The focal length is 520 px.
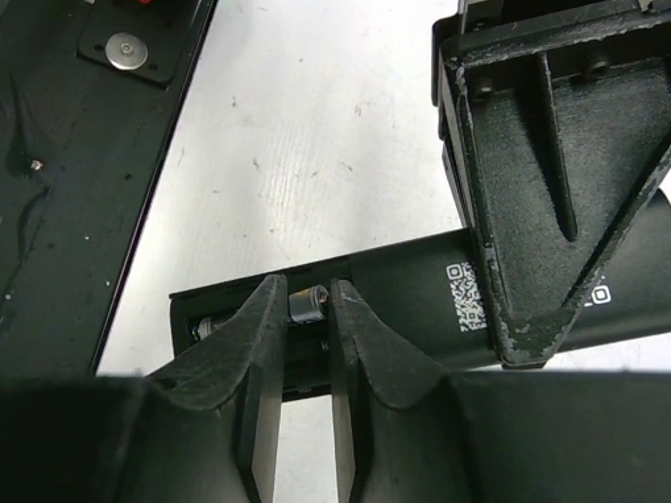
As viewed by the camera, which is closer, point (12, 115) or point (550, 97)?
point (550, 97)

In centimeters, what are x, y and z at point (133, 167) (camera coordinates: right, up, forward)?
(-14.6, 6.1, 36.8)

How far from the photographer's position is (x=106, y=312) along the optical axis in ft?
1.142

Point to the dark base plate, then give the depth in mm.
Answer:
(44, 177), 345 mm

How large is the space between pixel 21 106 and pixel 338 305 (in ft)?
1.096

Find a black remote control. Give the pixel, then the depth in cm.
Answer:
(405, 299), 14.7 cm

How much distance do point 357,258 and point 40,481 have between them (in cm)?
12.6

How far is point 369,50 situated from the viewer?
45.5cm

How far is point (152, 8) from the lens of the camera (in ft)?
1.259

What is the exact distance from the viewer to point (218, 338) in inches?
3.86

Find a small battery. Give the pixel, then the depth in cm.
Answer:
(309, 304), 14.8 cm

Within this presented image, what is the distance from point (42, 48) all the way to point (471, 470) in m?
0.423

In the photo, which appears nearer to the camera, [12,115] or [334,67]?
[12,115]

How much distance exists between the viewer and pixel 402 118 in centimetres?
45.6

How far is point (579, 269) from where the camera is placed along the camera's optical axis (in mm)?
136

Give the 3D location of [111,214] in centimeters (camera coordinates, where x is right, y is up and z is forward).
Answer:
(-15.8, 2.6, 35.8)

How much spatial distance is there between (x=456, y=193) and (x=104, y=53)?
0.312 m

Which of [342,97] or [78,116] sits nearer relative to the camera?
[78,116]

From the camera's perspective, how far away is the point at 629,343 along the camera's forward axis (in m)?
0.506

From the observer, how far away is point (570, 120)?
14.1 centimetres
